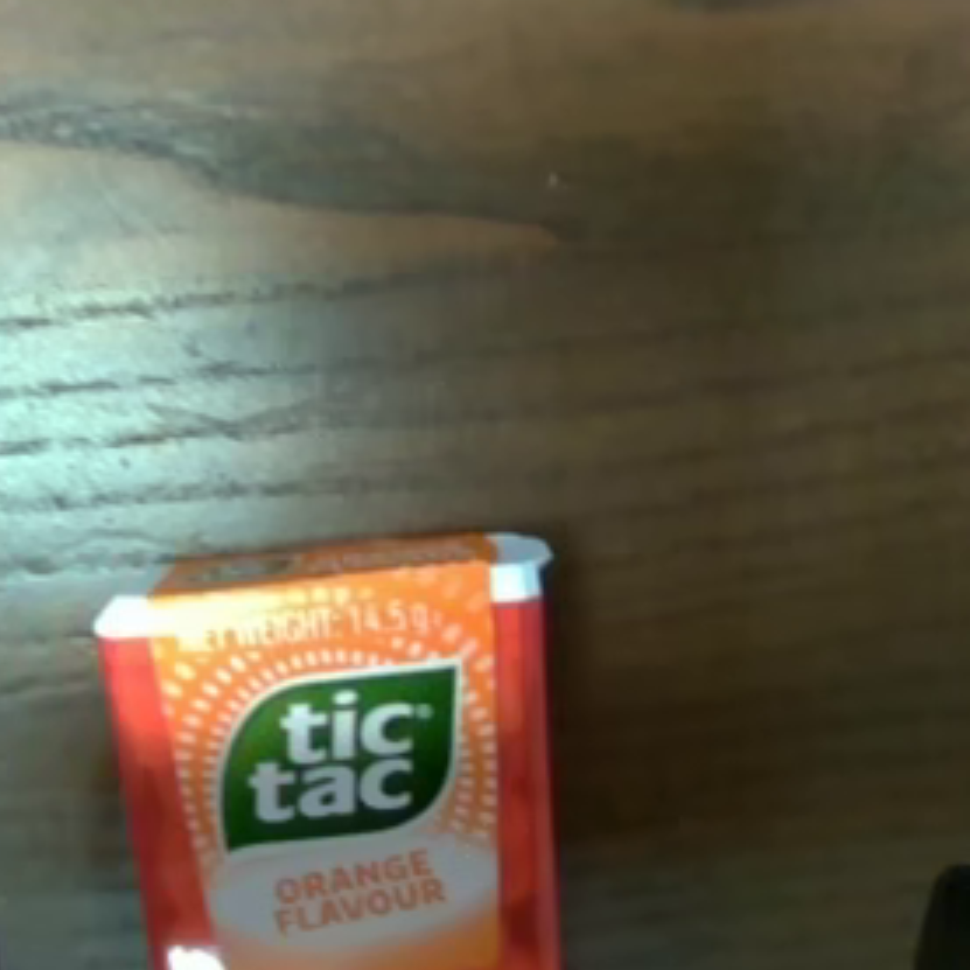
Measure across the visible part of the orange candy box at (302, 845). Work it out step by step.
True span ≈ 3.7 cm
Edge pixels: (138, 851), (551, 837)
Span in pixels = sqrt((551 - 138)^2 + (851 - 837)^2) = 413 px
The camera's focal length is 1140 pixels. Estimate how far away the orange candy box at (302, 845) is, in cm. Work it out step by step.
Distance = focal length * true span / span in pixels = 1140 * 3.7 / 413 = 10.2 cm
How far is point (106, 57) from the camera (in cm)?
10.0
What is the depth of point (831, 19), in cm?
10.3
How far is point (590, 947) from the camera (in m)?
0.120
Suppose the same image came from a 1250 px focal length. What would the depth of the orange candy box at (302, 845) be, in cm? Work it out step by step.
Distance = focal length * true span / span in pixels = 1250 * 3.7 / 413 = 11.2 cm
